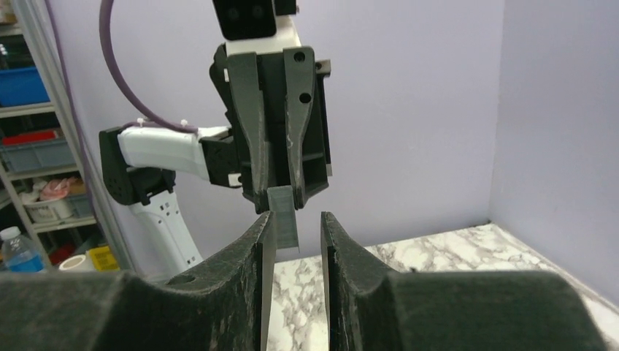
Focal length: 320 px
Taking depth into account, the strip seen at <285, 221> and point <84, 247> are 2837 mm apart.
Taking depth into account, point <90, 124> and point <31, 135> are 1733 mm apart.
Taking depth into account, point <574, 230> and point <596, 84> are 305 mm apart.
